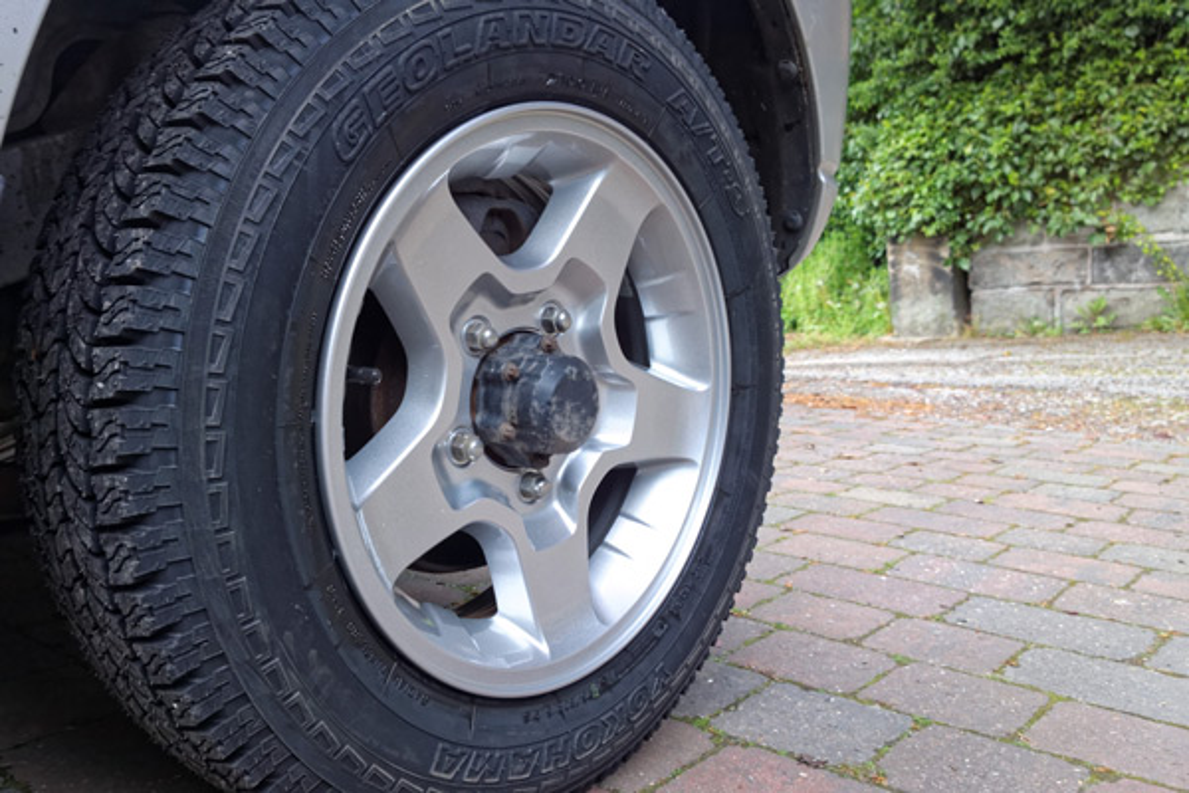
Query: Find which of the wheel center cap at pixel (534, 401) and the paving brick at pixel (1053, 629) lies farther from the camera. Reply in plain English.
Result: From the camera's viewpoint, the farther of the wheel center cap at pixel (534, 401) and the paving brick at pixel (1053, 629) is the paving brick.
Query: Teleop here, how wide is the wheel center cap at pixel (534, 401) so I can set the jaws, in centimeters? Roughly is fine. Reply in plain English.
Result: The breadth of the wheel center cap at pixel (534, 401) is about 10 cm.
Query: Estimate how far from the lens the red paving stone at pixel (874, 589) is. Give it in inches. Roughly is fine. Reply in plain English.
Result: The z-distance from the camera to the red paving stone at pixel (874, 589) is 69 in.
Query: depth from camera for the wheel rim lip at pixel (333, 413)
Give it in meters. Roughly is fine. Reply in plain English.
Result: The camera is separated from the wheel rim lip at pixel (333, 413) by 1.07 m.
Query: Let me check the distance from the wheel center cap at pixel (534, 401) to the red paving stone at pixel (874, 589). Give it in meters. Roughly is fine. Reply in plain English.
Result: Measured in 3D, the distance from the wheel center cap at pixel (534, 401) to the red paving stone at pixel (874, 589) is 0.67 m.
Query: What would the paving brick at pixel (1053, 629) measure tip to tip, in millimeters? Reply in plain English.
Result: The length of the paving brick at pixel (1053, 629) is about 198 mm.
